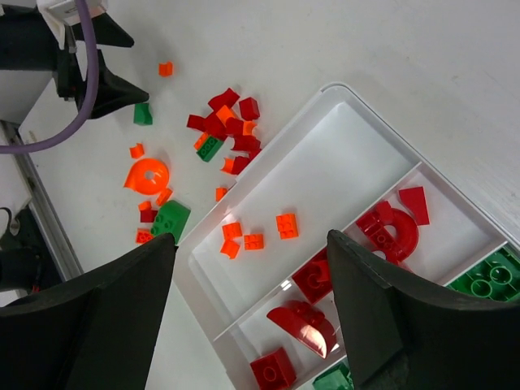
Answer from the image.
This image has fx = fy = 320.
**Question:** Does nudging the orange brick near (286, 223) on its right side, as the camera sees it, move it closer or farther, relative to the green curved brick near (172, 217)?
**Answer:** closer

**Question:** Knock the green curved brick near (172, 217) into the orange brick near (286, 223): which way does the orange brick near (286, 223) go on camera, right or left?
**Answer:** right

